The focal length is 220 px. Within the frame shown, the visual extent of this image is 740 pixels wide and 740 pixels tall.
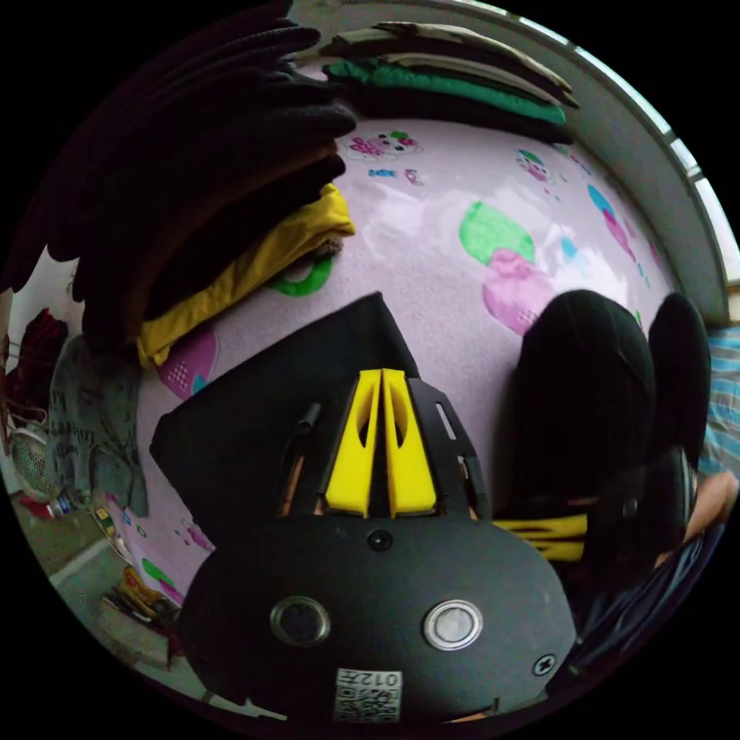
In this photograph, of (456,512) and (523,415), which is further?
(523,415)

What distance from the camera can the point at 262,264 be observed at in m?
0.171

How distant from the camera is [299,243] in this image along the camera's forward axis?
16.3cm

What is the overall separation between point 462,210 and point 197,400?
1.318 feet

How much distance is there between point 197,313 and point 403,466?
23.6cm

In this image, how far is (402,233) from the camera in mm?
220

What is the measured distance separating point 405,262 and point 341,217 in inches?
3.60

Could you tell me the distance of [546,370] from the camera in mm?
165

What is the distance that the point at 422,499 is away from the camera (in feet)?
0.202

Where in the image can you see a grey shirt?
(92, 432)

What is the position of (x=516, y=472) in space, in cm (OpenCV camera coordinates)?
(17.8, 12.2, 21.9)

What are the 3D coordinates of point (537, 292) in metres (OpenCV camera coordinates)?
(0.218, -0.110, 0.229)

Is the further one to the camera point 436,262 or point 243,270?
point 436,262

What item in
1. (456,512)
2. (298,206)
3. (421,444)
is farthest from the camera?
(298,206)

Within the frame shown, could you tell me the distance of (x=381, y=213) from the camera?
0.718ft

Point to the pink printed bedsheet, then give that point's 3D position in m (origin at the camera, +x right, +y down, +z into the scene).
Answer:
(440, 270), at (0.075, -0.117, 0.222)

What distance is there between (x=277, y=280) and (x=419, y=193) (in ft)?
0.698

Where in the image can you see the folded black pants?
[247,417]

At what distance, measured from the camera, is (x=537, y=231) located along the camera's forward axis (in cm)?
22.8

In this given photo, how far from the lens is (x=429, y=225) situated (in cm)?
22.1
